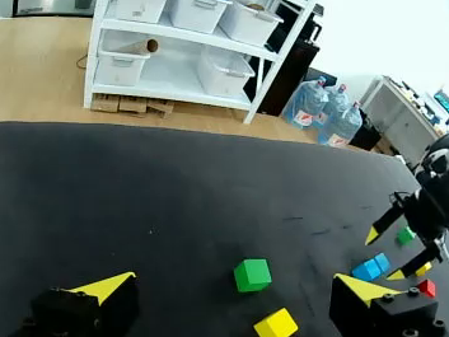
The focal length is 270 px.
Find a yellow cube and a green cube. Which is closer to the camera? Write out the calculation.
Yellow cube: at (276, 327), depth ≈ 24.9 cm
Green cube: at (253, 276), depth ≈ 28.4 cm
Compare the depths: 24.9 < 28.4
Answer: yellow cube
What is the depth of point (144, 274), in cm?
26.4
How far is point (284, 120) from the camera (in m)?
2.165
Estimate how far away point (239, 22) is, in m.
1.313
